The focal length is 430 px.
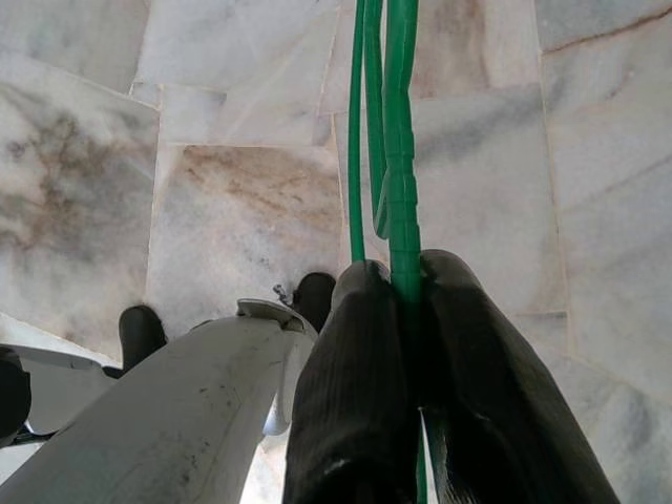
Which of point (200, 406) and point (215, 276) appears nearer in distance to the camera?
point (200, 406)

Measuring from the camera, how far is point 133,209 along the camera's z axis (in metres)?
0.701

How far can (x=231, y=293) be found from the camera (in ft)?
2.237

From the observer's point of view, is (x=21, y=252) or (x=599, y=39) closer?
(x=599, y=39)

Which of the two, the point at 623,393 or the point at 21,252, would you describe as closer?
the point at 623,393

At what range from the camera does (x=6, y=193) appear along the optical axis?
2.400 ft

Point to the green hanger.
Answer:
[387,125]

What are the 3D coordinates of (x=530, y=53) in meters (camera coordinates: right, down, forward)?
(0.292, -0.295, 0.643)

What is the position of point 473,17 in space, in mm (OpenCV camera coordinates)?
(208, -354, 651)

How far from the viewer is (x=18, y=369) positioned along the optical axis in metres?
0.359

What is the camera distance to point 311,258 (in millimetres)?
667

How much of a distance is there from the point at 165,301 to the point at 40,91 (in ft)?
1.387

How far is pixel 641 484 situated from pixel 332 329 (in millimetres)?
798

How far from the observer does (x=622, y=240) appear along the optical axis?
2.075ft

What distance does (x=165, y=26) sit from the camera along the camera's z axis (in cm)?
69.8

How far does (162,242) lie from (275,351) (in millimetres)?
467

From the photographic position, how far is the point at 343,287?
74 millimetres

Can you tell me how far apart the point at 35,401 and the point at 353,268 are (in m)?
0.413
